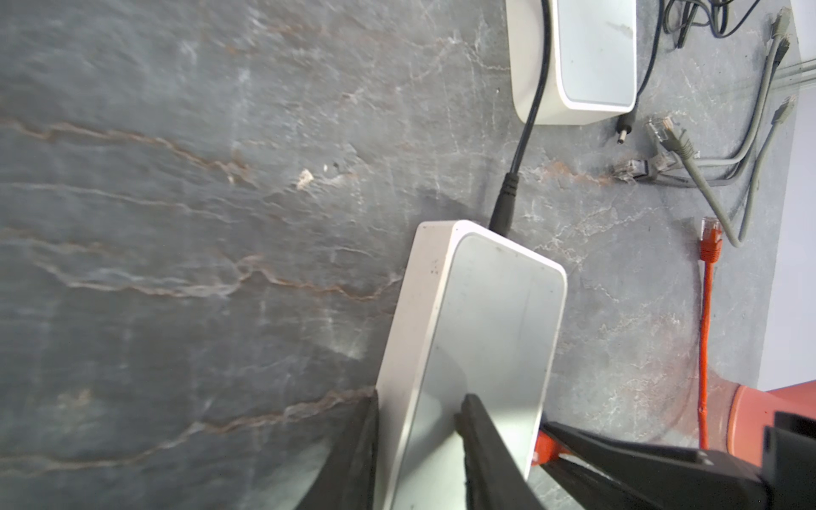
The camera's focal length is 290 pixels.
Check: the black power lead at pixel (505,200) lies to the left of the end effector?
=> no
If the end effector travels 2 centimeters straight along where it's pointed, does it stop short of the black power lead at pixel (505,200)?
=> yes
